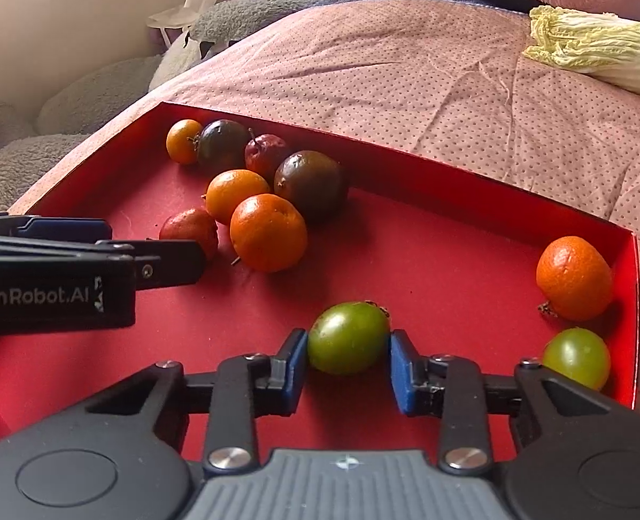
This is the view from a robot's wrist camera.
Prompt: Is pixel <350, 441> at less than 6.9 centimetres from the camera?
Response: no

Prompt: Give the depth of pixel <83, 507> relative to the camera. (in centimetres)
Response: 4.1

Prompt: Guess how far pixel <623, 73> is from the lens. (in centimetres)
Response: 26.7

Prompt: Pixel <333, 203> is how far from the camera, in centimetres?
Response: 21.2

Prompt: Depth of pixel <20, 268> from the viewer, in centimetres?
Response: 7.9

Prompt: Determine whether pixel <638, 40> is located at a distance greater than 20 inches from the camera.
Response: no

